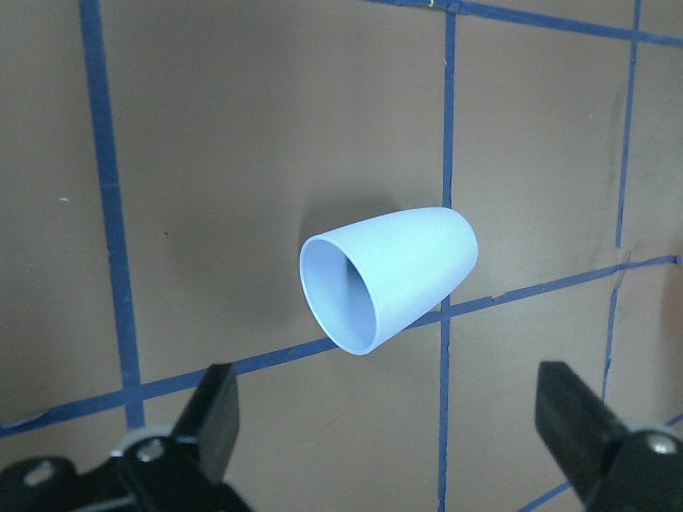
- What's the camera depth reading for pixel (33, 132) (cm)? Just the number.
= 21.3
- is the camera less than 12 cm away from pixel (169, 302)
Reply YES or NO.
= NO
- Depth check: which is nearer the camera, pixel (657, 175) or pixel (324, 148)?
= pixel (324, 148)
- Estimate how far from the lens pixel (2, 74) is. (in cm) Just the number.
= 20.4
